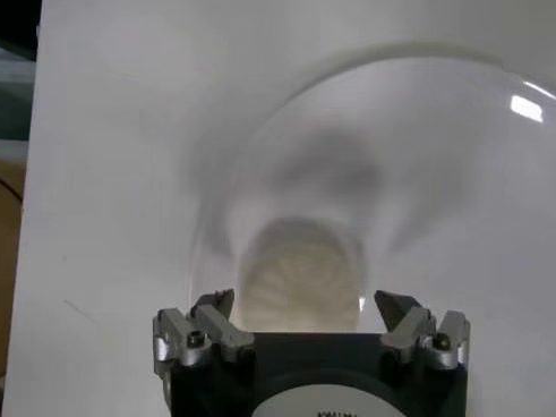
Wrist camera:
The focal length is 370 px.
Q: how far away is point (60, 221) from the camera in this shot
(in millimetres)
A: 278 millimetres, roughly.
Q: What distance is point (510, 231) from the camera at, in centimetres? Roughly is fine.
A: The depth is 26 centimetres.
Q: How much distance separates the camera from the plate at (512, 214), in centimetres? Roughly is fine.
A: I'd estimate 26 centimetres.
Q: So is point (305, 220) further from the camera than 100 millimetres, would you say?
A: yes
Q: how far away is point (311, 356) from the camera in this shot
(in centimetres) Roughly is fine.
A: About 15 centimetres.
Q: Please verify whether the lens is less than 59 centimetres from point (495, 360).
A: yes
